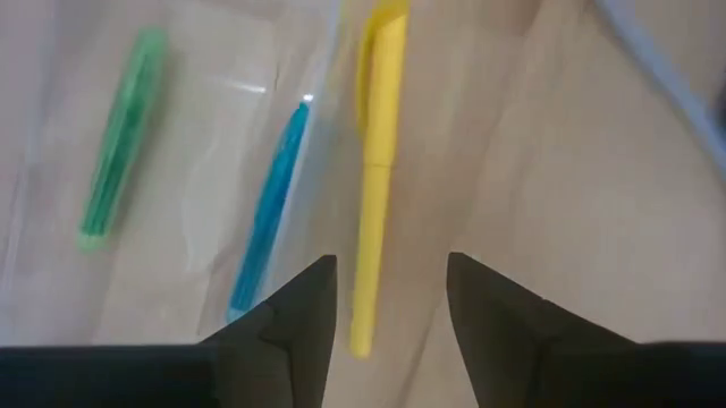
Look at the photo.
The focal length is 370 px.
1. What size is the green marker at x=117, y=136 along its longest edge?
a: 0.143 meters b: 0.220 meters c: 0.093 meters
c
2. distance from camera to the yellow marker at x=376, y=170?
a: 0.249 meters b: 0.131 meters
b
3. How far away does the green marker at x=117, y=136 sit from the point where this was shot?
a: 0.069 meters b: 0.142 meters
b
